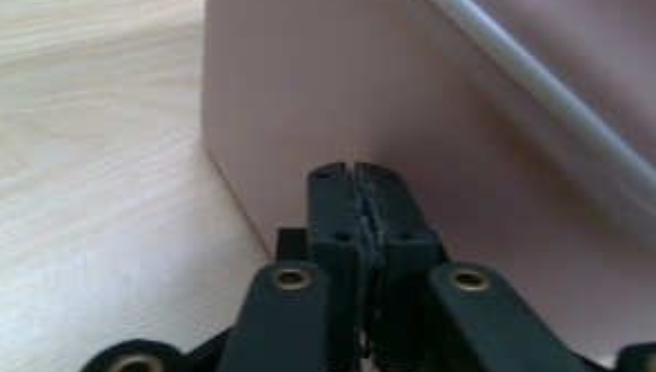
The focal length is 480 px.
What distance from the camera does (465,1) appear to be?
0.075m

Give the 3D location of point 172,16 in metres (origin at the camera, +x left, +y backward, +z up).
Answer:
(0.082, -0.249, 0.089)

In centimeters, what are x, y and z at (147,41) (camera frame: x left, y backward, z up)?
(8.9, -23.4, 7.2)

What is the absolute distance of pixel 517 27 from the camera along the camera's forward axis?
0.071 metres

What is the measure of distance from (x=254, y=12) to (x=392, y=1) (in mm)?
59

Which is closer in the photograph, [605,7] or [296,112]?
[605,7]

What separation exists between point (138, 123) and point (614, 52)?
7.26 inches

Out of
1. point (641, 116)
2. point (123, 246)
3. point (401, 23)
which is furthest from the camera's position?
point (123, 246)

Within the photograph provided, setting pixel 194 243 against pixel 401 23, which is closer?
pixel 401 23

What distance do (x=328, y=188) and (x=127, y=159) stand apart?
12.5 cm

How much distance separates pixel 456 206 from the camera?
92mm

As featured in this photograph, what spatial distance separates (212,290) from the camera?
171 mm

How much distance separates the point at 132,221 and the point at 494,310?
0.147 meters

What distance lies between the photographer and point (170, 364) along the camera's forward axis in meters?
0.060

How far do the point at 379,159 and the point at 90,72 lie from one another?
0.167 metres

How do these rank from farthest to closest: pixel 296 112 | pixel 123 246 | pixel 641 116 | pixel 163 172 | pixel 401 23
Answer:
pixel 163 172, pixel 123 246, pixel 296 112, pixel 401 23, pixel 641 116

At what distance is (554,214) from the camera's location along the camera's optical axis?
0.076 meters

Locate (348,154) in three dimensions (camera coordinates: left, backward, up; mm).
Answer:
(-5, -120, 8)

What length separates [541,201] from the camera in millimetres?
77

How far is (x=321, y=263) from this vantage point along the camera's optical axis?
0.081 m

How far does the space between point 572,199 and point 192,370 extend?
59mm

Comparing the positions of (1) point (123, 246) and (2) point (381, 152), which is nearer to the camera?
(2) point (381, 152)

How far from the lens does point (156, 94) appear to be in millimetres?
216
